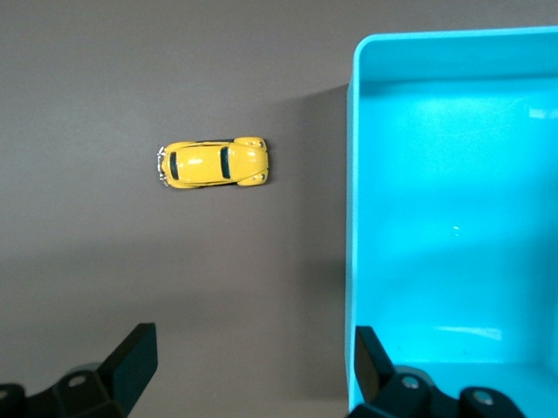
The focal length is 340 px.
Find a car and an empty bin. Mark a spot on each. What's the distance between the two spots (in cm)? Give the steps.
Car: at (214, 165), depth ≈ 31.9 cm
Empty bin: at (453, 219), depth ≈ 34.5 cm
Offset in the image plane ≈ 24.6 cm
Depth offset = 34.5 - 31.9 = 2.6 cm
Distance = sqrt(offset in the image plane^2 + depth offset^2) = sqrt(24.6^2 + 2.6^2) = 24.7 cm
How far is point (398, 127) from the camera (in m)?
0.333
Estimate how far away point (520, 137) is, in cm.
32.8
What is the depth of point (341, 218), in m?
0.352
